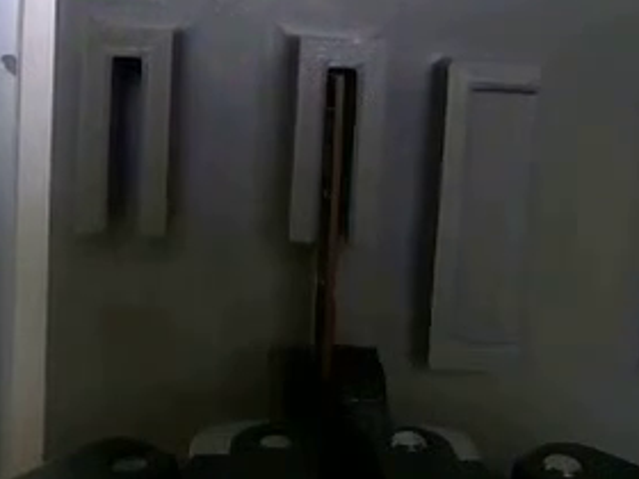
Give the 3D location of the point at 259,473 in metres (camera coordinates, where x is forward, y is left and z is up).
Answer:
(0.115, 0.008, -0.029)

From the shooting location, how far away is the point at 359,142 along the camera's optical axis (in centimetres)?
16.3

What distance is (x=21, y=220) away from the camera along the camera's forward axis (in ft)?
0.581

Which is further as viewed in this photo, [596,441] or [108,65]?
[596,441]

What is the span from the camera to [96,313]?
0.571ft

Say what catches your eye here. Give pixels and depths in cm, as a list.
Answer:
- flat grey plastic holder plate [201,329]: 17.7 cm
- thin dark memory stick [327,297]: 17.1 cm
- raised grey slotted block [309,151]: 16.0 cm

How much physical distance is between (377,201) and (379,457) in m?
0.062

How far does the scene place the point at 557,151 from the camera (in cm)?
17.7

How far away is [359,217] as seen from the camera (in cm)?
16.8

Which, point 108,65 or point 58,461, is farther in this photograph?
point 108,65

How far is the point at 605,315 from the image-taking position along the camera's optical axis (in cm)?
18.5

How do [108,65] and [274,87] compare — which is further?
[274,87]

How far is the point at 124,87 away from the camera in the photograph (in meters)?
0.150

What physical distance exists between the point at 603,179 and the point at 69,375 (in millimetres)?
111

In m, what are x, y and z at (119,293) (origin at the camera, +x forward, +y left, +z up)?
(0.173, 0.039, -0.010)

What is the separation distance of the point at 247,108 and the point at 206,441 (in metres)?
0.064

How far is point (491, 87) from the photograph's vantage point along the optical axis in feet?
0.542

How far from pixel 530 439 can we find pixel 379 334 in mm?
38
